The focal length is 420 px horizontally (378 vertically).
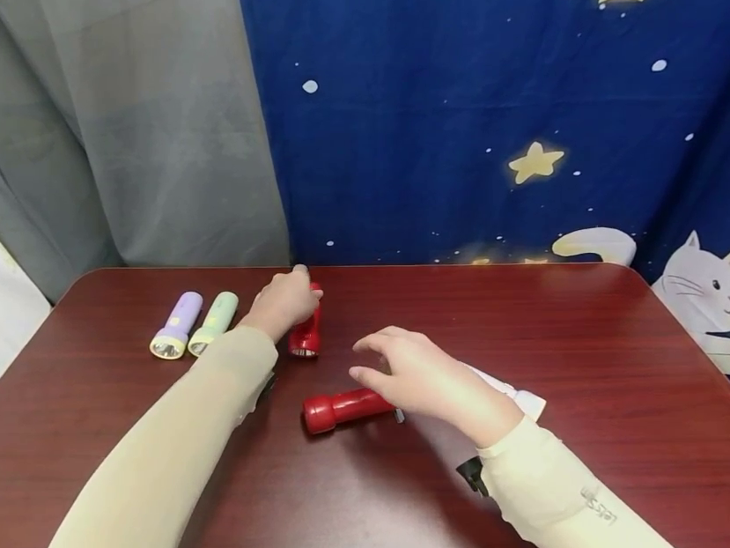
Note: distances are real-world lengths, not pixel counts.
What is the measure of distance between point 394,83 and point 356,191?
0.17 metres

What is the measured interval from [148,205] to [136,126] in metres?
0.14

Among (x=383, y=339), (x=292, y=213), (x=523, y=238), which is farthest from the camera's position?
(x=523, y=238)

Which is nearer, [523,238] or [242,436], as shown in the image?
[242,436]

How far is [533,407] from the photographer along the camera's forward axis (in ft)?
1.62

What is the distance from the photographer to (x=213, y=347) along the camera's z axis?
1.340ft

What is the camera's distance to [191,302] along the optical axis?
0.62 meters

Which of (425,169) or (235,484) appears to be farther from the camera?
(425,169)

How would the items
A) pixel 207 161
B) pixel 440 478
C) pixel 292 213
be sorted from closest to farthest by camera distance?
pixel 440 478, pixel 207 161, pixel 292 213

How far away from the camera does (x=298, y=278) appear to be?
0.54 metres

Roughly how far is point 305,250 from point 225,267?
0.16 meters

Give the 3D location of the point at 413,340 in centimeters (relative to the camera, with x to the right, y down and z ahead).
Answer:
(4.6, 7.1, 39.9)

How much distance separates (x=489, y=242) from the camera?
729 millimetres

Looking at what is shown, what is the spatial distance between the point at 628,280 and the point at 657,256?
0.09 m

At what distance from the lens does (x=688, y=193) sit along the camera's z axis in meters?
0.65

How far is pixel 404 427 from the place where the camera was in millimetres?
510

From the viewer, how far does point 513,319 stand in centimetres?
66.3

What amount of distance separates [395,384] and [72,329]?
53.1 centimetres

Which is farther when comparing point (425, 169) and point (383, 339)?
point (425, 169)

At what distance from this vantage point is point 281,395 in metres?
0.54

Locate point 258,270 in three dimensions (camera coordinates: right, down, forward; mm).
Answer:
(-188, -8, 728)

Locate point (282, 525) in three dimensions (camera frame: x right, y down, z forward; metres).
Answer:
(-0.084, 0.285, 0.418)

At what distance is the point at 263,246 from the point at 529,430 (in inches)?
20.12
